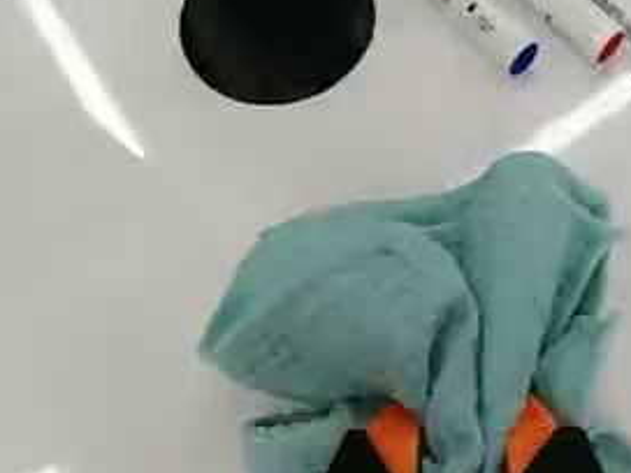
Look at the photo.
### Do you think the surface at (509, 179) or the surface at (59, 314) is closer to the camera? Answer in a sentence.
The surface at (509, 179) is closer to the camera.

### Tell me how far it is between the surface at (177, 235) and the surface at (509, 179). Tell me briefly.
Approximately 159mm.

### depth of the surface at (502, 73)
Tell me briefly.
Close to 250mm.

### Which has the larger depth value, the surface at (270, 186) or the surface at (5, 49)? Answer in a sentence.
The surface at (5, 49) is the farther one.

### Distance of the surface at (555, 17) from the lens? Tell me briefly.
Around 241mm.

